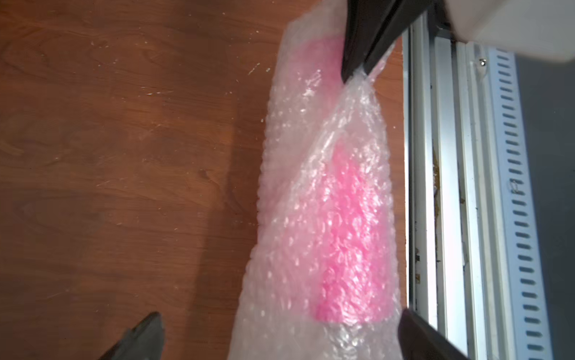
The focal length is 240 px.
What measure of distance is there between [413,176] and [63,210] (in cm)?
32.6

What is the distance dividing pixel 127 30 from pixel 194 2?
74mm

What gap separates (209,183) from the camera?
0.220 metres

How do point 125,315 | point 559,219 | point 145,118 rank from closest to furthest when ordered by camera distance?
point 125,315 → point 145,118 → point 559,219

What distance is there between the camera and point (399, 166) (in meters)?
0.253

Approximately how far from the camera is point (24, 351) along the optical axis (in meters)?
0.174

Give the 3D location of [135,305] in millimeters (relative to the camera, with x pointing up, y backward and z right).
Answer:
(-94, -191, -121)

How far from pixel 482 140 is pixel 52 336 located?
0.433 metres

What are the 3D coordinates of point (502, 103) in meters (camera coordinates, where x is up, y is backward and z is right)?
(0.084, -0.287, 0.252)

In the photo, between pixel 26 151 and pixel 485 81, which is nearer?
pixel 26 151

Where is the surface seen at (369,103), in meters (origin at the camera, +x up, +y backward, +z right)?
(0.039, -0.134, 0.046)

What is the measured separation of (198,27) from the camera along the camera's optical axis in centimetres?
25.3

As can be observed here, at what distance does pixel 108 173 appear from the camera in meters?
0.209

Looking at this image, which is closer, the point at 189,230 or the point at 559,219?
the point at 189,230

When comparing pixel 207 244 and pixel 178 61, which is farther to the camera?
pixel 178 61

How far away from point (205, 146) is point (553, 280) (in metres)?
0.369

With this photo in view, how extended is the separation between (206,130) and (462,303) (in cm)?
28.9

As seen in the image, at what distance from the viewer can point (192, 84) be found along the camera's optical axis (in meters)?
0.238

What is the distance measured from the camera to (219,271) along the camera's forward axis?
205 millimetres

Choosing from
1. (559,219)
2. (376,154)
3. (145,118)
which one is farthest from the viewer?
(559,219)

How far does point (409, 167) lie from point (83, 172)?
12.26 inches

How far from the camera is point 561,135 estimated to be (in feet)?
0.951

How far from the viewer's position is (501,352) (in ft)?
0.739
